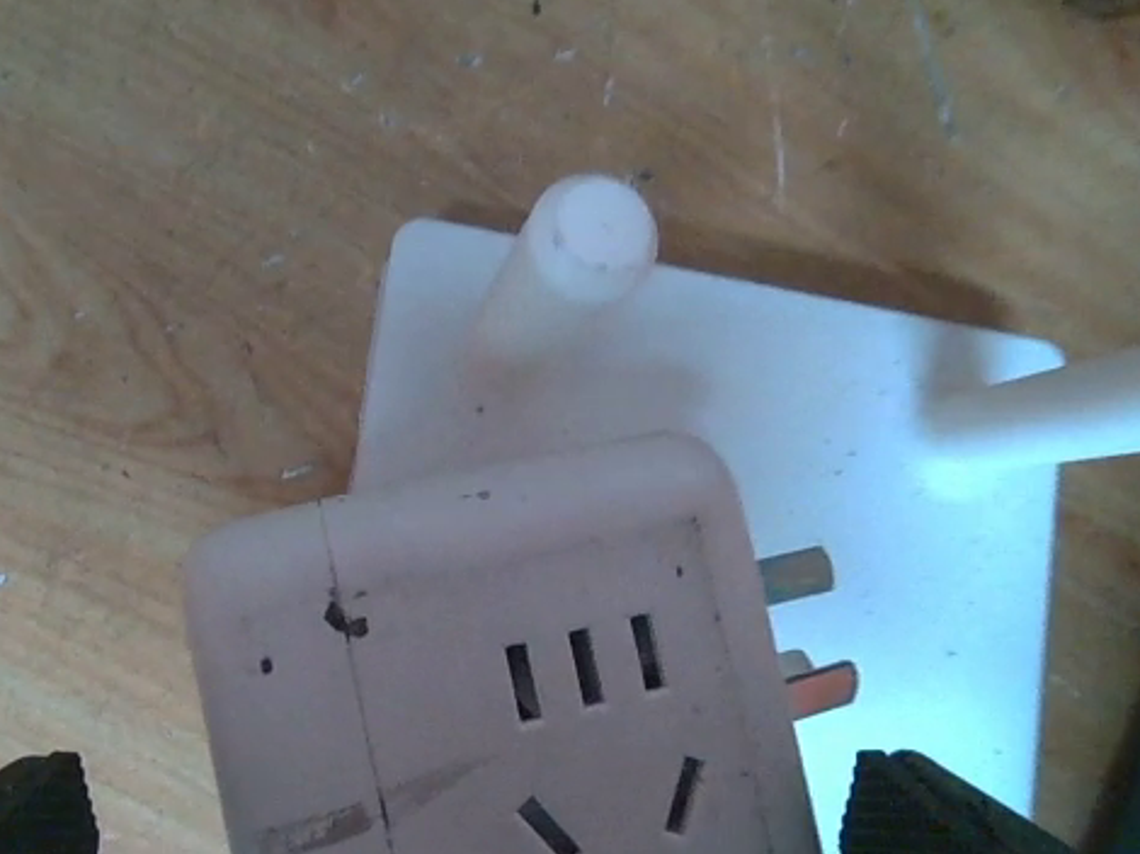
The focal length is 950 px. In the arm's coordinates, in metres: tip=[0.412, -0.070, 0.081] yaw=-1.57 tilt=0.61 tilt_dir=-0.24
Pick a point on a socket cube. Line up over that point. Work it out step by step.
Socket cube: pixel (493, 724)
Spot straight below the gripper: (467, 800)
Error right in the picture ≈ 0.001 m
Error up in the picture ≈ 0.009 m
Picture right, in the arm's axes = (cos(yaw), sin(yaw)) = (cos(-1.57), sin(-1.57)) = (0.001, -1.000)
Picture up, in the arm's axes = (-sin(yaw), cos(yaw)) = (1.000, 0.001)
Move = error right * picture right + error up * picture up = 0.001 * (0.001, -1.000) + 0.009 * (1.000, 0.001) = (0.009, -0.001) m
Target = tip + move = (0.412, -0.070) + (0.009, -0.001) = (0.421, -0.071) m
Length of the move = sqrt(0.009^2 + (-0.001)^2) = 0.009 m
Already lined up (within 0.02 m)? 0.009 < 0.02, so yes
